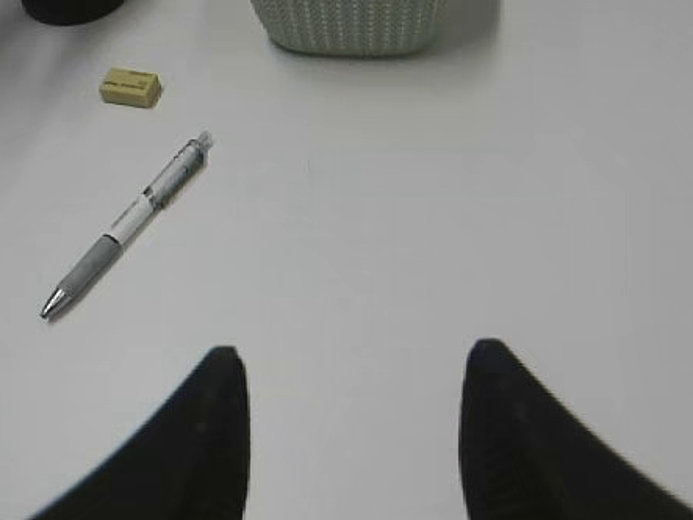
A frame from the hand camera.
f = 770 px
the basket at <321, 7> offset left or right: left: 15 millimetres
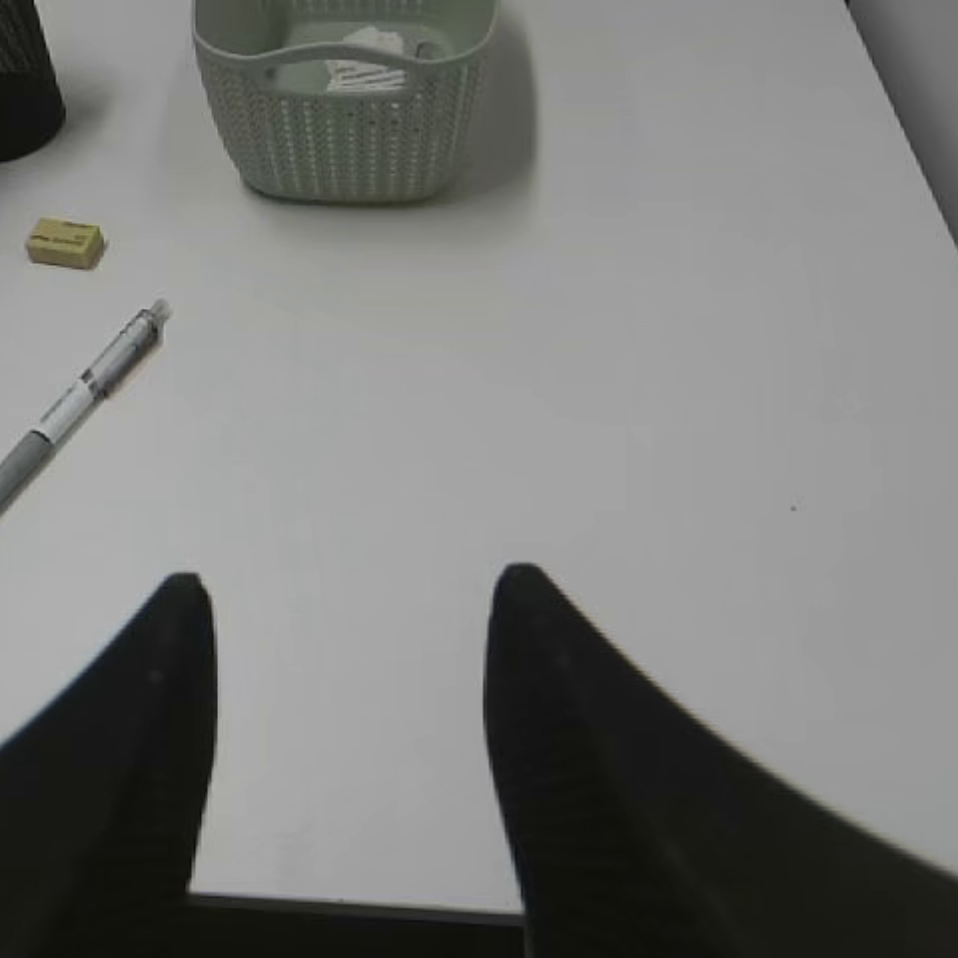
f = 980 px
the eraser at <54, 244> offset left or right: left: 142 millimetres
